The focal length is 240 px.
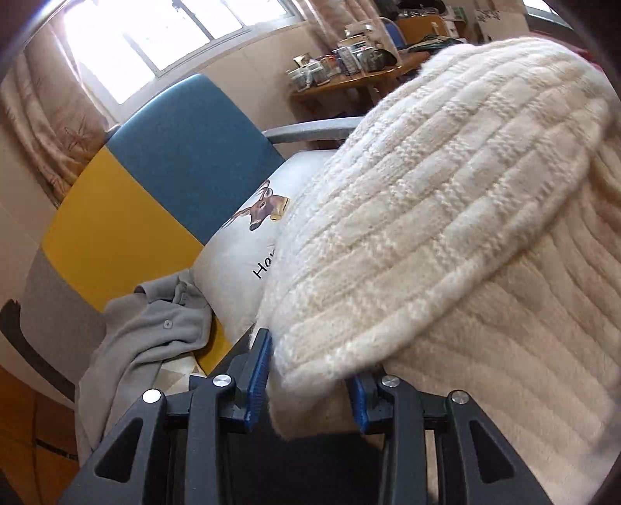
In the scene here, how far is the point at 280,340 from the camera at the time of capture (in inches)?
4.49

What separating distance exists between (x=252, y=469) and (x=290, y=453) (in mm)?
43

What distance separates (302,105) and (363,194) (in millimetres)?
1147

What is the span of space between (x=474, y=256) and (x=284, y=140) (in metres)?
0.717

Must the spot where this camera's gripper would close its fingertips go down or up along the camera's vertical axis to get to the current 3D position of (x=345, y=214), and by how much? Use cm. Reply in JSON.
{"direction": "up", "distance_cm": 6.5}

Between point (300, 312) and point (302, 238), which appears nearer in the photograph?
point (300, 312)

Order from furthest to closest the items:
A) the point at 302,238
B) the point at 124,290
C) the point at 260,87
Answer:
the point at 260,87, the point at 124,290, the point at 302,238

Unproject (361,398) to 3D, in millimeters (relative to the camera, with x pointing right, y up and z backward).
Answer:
(20, -45, -75)

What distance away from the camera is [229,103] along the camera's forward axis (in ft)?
1.933

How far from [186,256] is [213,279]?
0.198m

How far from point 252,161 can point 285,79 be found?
61.4 centimetres

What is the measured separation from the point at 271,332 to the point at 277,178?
1.737ft

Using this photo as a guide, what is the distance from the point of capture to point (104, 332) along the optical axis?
520 mm

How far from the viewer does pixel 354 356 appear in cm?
9.2

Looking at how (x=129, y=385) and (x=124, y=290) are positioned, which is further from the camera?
(x=124, y=290)

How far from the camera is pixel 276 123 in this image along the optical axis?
953mm

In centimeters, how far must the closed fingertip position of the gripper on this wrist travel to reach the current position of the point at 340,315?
3.4

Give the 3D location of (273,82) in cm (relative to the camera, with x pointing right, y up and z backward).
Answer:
(-14.7, 87.2, -85.4)

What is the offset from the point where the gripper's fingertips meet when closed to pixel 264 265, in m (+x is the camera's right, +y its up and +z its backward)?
(-0.080, 0.045, -0.333)

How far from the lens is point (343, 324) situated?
10.1cm

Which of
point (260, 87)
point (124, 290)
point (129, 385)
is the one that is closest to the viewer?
point (129, 385)

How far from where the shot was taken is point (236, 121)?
61.8 centimetres

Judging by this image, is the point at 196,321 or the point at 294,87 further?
the point at 294,87

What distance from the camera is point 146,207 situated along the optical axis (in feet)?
1.770

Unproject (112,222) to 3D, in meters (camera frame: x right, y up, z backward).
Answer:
(-0.532, 0.133, -0.493)

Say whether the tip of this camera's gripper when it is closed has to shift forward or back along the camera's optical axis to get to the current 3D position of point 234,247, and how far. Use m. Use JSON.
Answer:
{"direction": "forward", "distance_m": 0.369}

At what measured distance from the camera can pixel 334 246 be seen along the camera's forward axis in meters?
0.119
